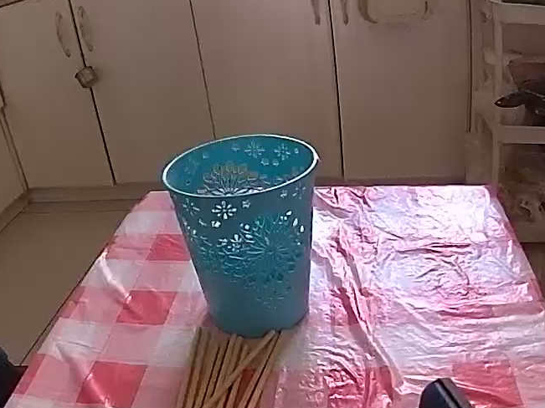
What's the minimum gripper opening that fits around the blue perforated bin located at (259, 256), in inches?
4.3 inches
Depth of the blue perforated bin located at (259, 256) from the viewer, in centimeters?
42.7 centimeters
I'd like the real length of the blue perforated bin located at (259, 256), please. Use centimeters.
19.1 centimeters
